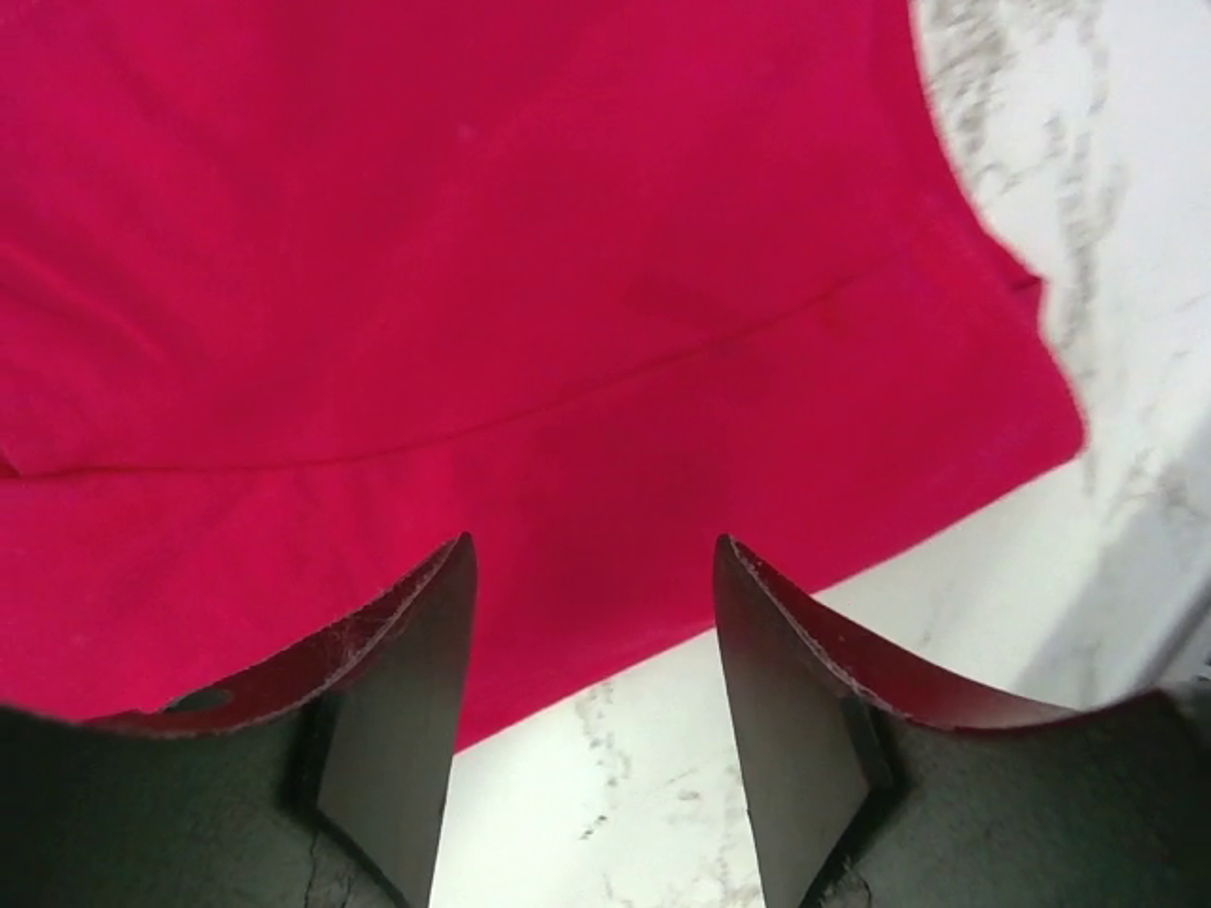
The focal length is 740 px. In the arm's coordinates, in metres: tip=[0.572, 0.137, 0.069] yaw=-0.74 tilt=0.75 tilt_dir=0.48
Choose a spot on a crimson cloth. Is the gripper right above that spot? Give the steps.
Crimson cloth: at (602, 284)
Where the gripper would land: (548, 515)
Gap right in the image ≈ 0.014 m
Gap up in the image ≈ 0.056 m
Image right, in the arm's axes = (cos(yaw), sin(yaw)) = (cos(-0.74), sin(-0.74)) = (0.738, -0.674)
Image up, in the arm's axes = (-sin(yaw), cos(yaw)) = (0.674, 0.738)
Move = gap right × image right + gap up × image up = 0.014 × (0.738, -0.674) + 0.056 × (0.674, 0.738) = (0.048, 0.032) m
Target = tip + move = (0.572, 0.137) + (0.048, 0.032) = (0.620, 0.169) m
Length of the move = √(0.048² + 0.032²) = 0.058 m
Lined up (within 0.02 m)? 0.058 ≥ 0.02, so no
